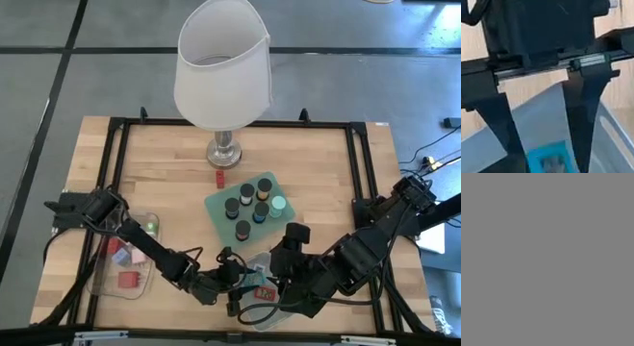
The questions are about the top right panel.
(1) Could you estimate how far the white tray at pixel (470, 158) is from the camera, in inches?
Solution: 13.1in
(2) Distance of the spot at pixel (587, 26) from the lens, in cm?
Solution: 19.8cm
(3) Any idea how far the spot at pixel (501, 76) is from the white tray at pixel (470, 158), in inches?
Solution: 4.7in
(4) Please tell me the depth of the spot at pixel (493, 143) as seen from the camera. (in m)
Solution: 0.332m
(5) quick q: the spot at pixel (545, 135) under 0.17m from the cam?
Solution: No
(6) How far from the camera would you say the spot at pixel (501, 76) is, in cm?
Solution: 24.7cm
